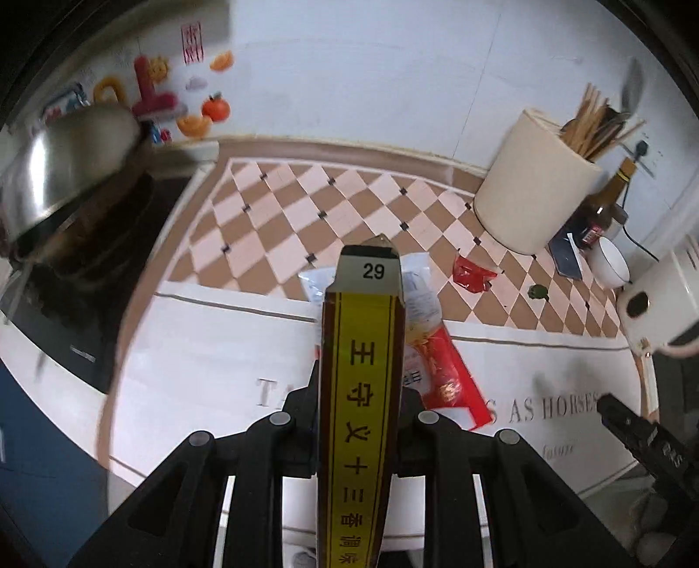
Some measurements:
does the surface at <538, 224> sit closer to the lens than the surface at <209, 162> does
(Y/N)
Y
Measure how much further back the surface at <330, 240> is relative to the surface at <145, 445>. Reply in plain English.
Close to 157 mm.
Where along the depth axis is the surface at <435, 82>, counting from the camera? Reply in plain English.
Somewhere near 289 mm.
what is distance between the surface at <538, 224> and the surface at <330, 240>
Reply in plain English.
Straight line: 305 mm.
Estimate depth: the surface at <191, 236>. Reply in plain English.
Close to 332 mm.
The surface at <505, 256>: more than 270 mm from the lens or not? (Y/N)
Y
Estimate how far the surface at <209, 162> lies from the surface at <191, 236> in the physical scene. Reply in plain English.
The distance is about 196 mm.
